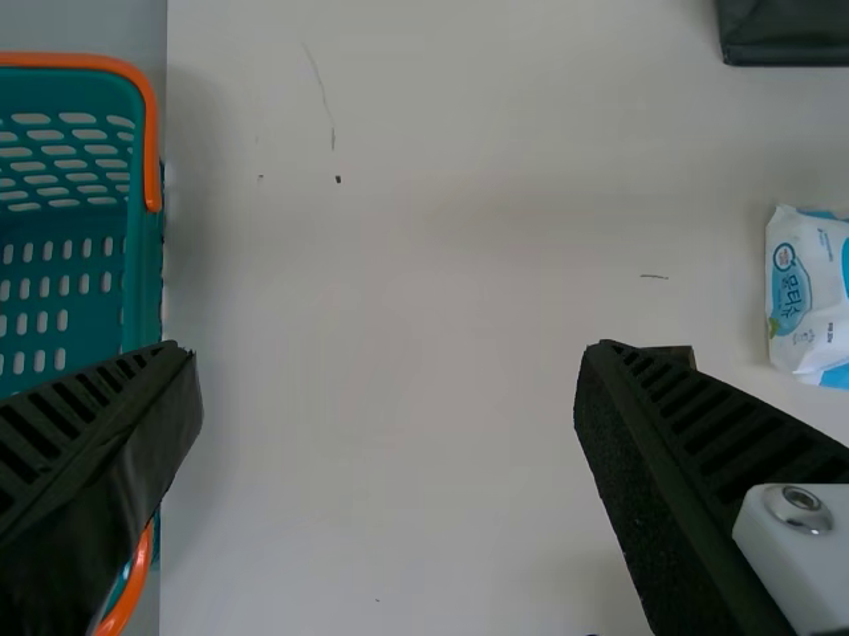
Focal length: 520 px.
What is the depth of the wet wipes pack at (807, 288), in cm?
39.2
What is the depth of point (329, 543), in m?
0.34
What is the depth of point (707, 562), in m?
0.06
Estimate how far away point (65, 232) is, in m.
0.51
